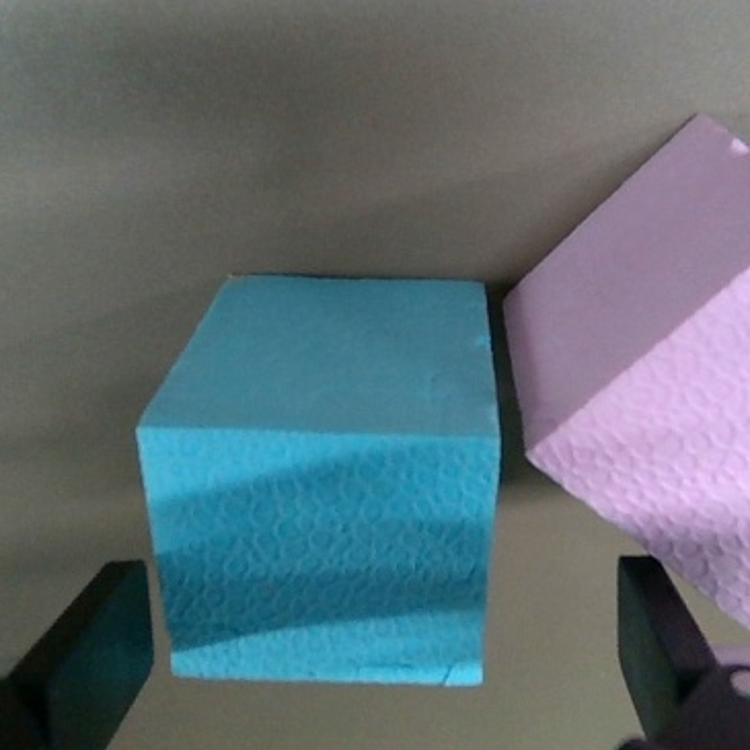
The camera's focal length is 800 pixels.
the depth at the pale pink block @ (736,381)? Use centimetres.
11.8 centimetres
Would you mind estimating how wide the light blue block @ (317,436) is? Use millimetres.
57 millimetres
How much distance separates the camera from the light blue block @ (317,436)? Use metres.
0.128 metres
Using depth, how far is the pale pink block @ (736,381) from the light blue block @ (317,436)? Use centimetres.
6.5 centimetres
